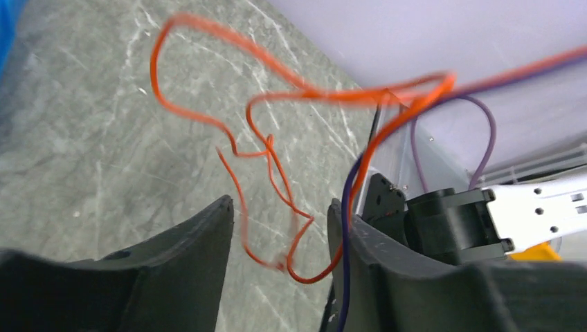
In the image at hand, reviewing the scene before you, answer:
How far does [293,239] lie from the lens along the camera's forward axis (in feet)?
1.089

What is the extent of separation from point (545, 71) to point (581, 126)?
127 millimetres

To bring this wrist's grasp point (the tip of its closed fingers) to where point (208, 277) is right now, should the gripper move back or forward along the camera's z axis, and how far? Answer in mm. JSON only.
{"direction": "back", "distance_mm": 48}

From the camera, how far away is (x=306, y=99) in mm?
423

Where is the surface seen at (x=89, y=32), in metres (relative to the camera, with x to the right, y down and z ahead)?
(-0.193, -0.129, 0.281)

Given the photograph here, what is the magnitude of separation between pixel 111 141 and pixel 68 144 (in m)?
0.031

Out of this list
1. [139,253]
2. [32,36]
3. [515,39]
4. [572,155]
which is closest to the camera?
[139,253]

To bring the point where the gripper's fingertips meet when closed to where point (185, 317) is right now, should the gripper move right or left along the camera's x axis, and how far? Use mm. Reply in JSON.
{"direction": "left", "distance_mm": 23}

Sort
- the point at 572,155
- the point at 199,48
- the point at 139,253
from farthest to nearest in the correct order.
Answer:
the point at 572,155 → the point at 199,48 → the point at 139,253

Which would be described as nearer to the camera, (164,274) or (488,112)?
(164,274)

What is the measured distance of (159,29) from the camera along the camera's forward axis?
1.068ft

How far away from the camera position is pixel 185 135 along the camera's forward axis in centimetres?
30.1

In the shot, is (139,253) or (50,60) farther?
(50,60)

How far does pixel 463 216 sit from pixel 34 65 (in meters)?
0.399

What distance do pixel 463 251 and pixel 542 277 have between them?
281 mm

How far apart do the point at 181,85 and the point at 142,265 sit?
290mm

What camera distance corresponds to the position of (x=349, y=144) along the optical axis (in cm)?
44.3

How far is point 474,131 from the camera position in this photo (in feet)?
1.815

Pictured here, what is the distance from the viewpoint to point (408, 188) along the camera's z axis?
0.488 meters

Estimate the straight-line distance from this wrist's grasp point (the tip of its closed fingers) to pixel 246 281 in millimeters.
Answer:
168

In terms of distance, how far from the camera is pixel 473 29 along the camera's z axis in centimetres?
42.4

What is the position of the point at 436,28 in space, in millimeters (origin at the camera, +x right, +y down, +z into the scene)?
(213, -207, 440)

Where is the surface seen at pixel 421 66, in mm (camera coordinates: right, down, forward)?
(214, -168, 493)

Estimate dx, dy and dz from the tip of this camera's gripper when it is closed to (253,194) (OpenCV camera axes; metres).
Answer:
(-0.037, 0.011, 0.173)

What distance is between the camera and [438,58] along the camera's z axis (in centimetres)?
47.3

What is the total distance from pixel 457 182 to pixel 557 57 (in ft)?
0.851
